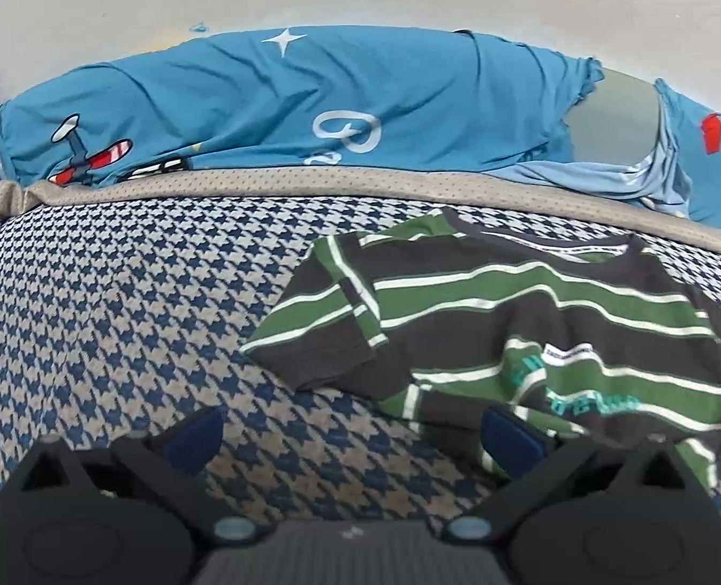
3D distance between the point at (668, 175) and the point at (342, 436) - 18.0 in
the point at (188, 406) z distance from camera - 8.9 in
the point at (249, 90) camera distance - 15.1 in
